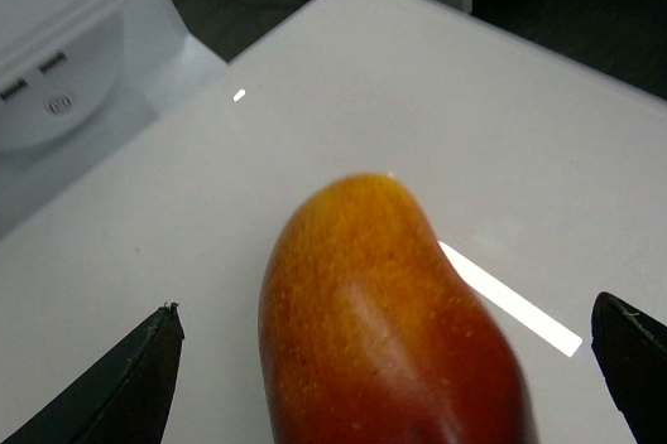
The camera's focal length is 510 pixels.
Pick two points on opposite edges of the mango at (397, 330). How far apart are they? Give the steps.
True size ≈ 5.9 cm
Edge pixels: (259, 330), (498, 330)
Size in the image = 498 - 259 = 239 px
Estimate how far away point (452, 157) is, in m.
0.207
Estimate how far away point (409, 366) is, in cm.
10.7
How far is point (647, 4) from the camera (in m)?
0.342
